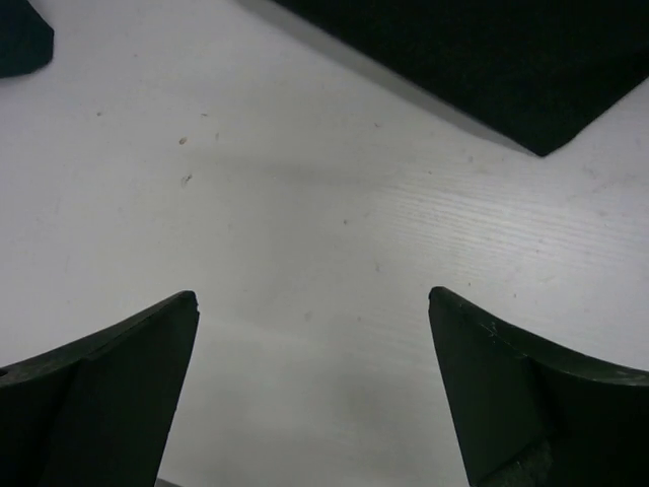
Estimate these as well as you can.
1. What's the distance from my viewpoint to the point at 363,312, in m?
~0.228 metres
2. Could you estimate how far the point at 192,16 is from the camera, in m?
~0.276 metres
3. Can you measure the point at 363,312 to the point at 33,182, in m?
~0.247 metres
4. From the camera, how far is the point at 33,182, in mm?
~278 millimetres
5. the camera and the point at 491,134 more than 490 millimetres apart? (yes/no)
no
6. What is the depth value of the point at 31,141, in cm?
~28.4 centimetres
